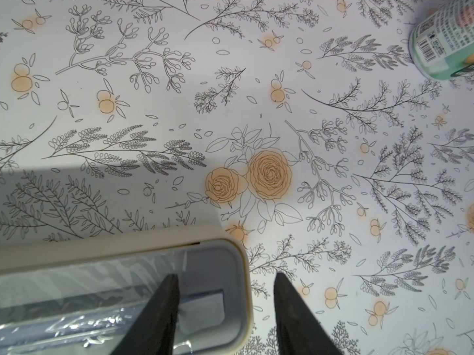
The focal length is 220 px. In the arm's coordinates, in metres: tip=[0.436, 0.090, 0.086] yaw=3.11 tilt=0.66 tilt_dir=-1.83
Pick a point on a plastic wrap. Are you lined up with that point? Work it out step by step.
Plastic wrap: at (38, 309)
Going straight down, the gripper lands at: (219, 276)
Offset right in the picture ≈ -0.079 m
Offset up in the picture ≈ -0.010 m
Picture right, in the arm's axes = (cos(yaw), sin(yaw)) = (cos(3.11), sin(3.11)) = (-1.000, 0.032)
Picture up, in the arm's axes = (-sin(yaw), cos(yaw)) = (-0.032, -1.000)
Move = offset right × picture right + offset up × picture up = -0.079 × (-1.000, 0.032) + (-0.010) × (-0.032, -1.000) = (0.079, 0.007) m
New position = tip + move = (0.436, 0.090) + (0.079, 0.007) = (0.515, 0.097) m
Length of the move = √(0.079² + 0.007²) = 0.079 m
Lined up (within 0.02 m)? 0.079 ≥ 0.02, so no
